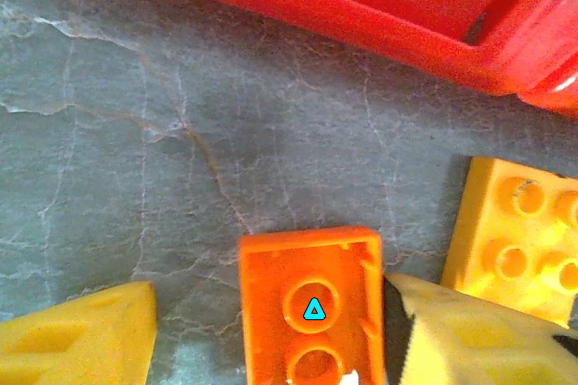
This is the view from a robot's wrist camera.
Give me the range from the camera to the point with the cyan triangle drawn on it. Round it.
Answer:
Approximately 9 centimetres.
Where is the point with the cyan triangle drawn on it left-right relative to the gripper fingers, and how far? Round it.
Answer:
Right 1 centimetre.
